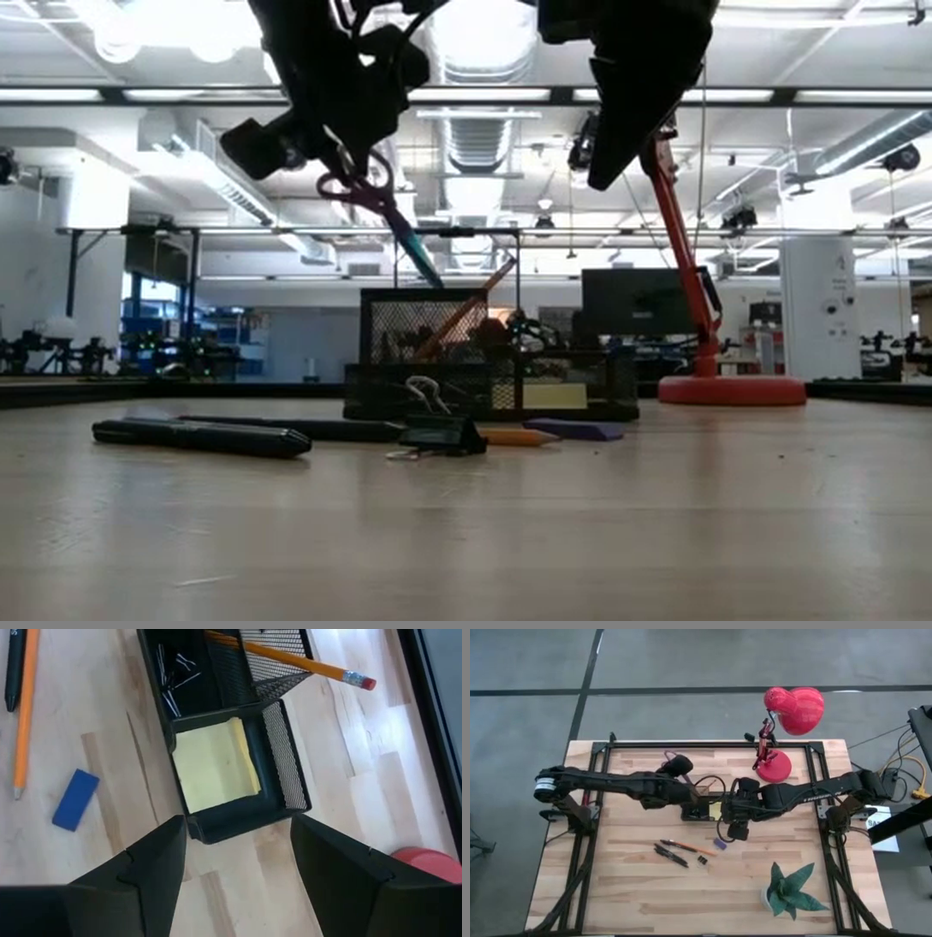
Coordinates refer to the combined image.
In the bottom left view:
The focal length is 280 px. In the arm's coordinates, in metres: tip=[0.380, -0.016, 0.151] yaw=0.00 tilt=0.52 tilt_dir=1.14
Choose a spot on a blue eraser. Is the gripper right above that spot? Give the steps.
Blue eraser: at (75, 798)
Spot straight below the gripper: (192, 821)
Offset right in the image ≈ -0.099 m
Offset up in the image ≈ 0.019 m
Image right, in the arm's axes = (cos(yaw), sin(yaw)) = (cos(0.00), sin(0.00)) = (1.000, 0.000)
Image up, in the arm's axes = (-sin(yaw), cos(yaw)) = (0.000, 1.000)
Move = offset right × image right + offset up × image up = -0.099 × (1.000, 0.000) + 0.019 × (0.000, 1.000) = (-0.099, 0.019) m
New position = tip + move = (0.380, -0.016) + (-0.099, 0.019) = (0.281, 0.003) m
Length of the move = √((-0.099)² + 0.019²) = 0.101 m
Lined up (within 0.02 m)? 0.101 ≥ 0.02, so no
